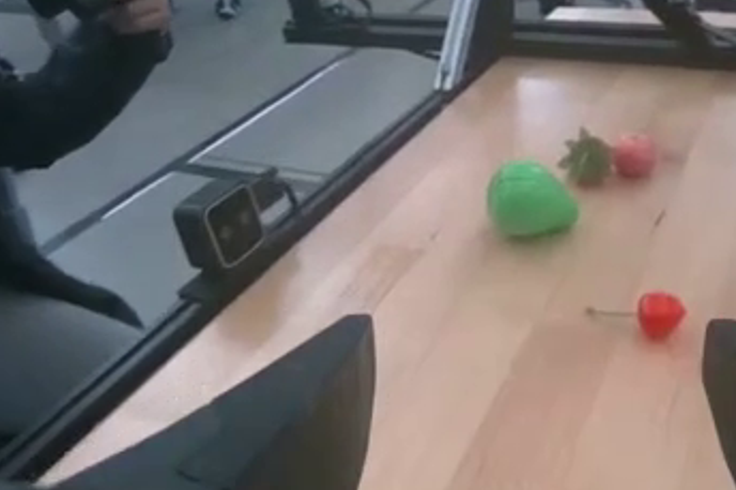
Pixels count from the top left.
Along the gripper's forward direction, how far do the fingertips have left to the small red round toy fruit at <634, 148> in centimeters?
41
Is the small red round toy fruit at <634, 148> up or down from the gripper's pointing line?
down
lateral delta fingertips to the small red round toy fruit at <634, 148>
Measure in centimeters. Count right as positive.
+11
